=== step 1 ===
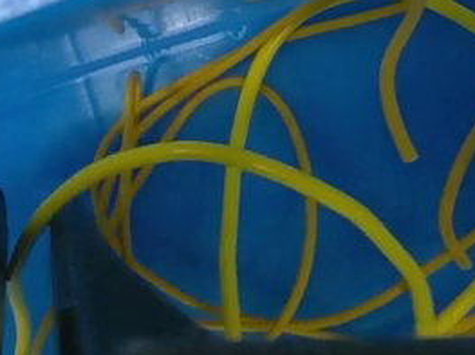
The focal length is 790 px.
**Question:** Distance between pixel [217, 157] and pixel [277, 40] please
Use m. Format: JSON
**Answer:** {"result_m": 0.024}

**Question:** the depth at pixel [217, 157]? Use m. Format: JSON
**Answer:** {"result_m": 0.148}

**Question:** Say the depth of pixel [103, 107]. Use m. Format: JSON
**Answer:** {"result_m": 0.158}

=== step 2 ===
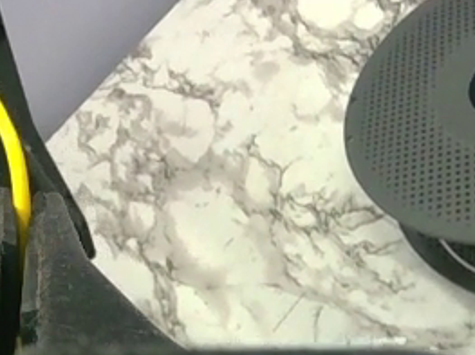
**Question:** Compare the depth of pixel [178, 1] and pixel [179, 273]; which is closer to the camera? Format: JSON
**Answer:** {"result": "pixel [179, 273]"}

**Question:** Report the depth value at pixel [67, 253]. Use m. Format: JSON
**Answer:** {"result_m": 0.106}

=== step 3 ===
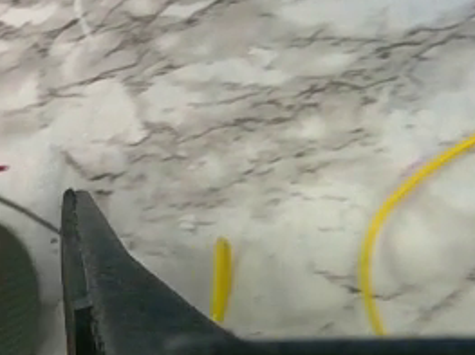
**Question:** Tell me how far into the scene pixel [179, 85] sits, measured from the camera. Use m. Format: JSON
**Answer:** {"result_m": 0.308}

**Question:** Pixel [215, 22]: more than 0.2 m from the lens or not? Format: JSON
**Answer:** {"result": true}

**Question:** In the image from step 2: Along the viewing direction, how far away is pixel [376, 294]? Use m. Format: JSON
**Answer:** {"result_m": 0.501}

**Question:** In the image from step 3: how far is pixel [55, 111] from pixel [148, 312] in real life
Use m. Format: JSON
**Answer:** {"result_m": 0.252}

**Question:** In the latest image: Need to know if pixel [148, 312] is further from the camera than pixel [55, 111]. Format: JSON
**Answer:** {"result": false}

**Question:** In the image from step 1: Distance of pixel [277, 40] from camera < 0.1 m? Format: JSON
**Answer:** {"result": false}

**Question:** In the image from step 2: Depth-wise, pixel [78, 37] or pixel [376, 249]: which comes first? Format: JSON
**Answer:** {"result": "pixel [376, 249]"}

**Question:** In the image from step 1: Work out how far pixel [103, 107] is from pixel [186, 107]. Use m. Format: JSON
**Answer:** {"result_m": 0.018}

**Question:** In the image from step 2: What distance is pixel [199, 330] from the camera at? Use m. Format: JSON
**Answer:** {"result_m": 0.559}

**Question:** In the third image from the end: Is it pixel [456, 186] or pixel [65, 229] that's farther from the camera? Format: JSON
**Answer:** {"result": "pixel [456, 186]"}

